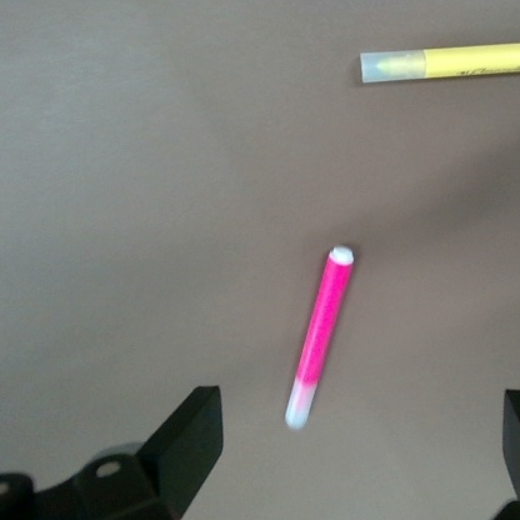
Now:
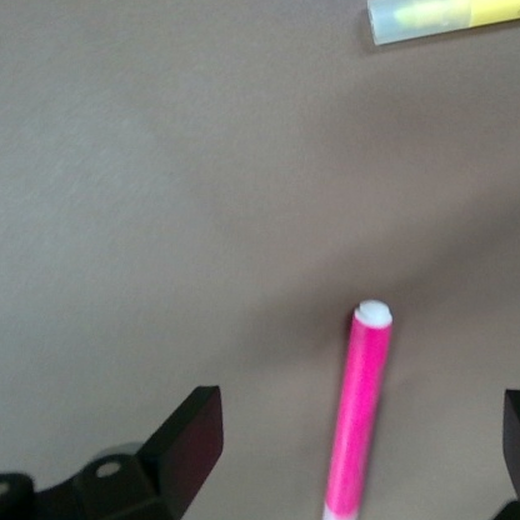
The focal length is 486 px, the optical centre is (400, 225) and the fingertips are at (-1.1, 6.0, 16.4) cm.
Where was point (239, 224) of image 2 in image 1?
[255, 184]
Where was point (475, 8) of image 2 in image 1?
[429, 67]
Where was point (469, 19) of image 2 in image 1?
[425, 73]
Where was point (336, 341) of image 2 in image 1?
[314, 271]
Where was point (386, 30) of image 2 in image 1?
[371, 74]
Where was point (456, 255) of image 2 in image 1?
[402, 221]
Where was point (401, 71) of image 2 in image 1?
[378, 100]
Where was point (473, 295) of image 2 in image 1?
[410, 248]
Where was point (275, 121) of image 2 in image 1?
[289, 121]
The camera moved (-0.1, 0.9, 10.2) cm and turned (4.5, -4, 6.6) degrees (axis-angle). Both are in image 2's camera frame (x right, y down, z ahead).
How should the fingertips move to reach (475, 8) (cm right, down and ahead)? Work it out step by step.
In image 1: (429, 67)
Lens distortion: small
Corrected for the turn = (429, 67) rotated by (-4.5, 4, -6.6) degrees = (446, 103)
Disparity in y = 103 - 8 = 95 px
Pixels from centre = 103 - 225 = -122 px
Depth = (focal length * move down - pixels from centre * move ahead) / disparity = (486 * 0.9 - (-122) * 10.2) / 95 = (437.4 - (-1244.4)) / 95 = 1681.8 / 95 = 17.7 cm
Right of the camera = (x - centre x) * depth / focal length = (475 - 400) * 17.7 / 486 = 2.7 cm
Down from the camera = (y - centre y) * depth / focal length = (8 - 225) * 17.7 / 486 = -7.9 cm
From the fingertips = (right, down, depth) - fingertips = (2.7, -7.9, 17.7) - (-1.1, 6.0, 16.4) = (3.8, -13.9, 1.3) cm
Between the fingers? no
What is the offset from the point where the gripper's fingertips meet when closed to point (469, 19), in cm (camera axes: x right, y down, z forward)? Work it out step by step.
In image 1: (425, 73)
Lens distortion: small
Corrected for the turn = (425, 73) rotated by (-4.5, 4, -6.6) degrees = (443, 110)
Disparity in y = 110 - 19 = 91 px
Pixels from centre = 110 - 225 = -115 px
Depth = (focal length * move down - pixels from centre * move ahead) / disparity = (486 * 0.9 - (-115) * 10.2) / 91 = (437.4 - (-1173)) / 91 = 1610.4 / 91 = 17.7 cm
Right of the camera = (x - centre x) * depth / focal length = (469 - 400) * 17.7 / 486 = 2.5 cm
Down from the camera = (y - centre y) * depth / focal length = (19 - 225) * 17.7 / 486 = -7.5 cm
From the fingertips = (right, down, depth) - fingertips = (2.5, -7.5, 17.7) - (-1.1, 6.0, 16.4) = (3.6, -13.5, 1.3) cm
Between the fingers? no
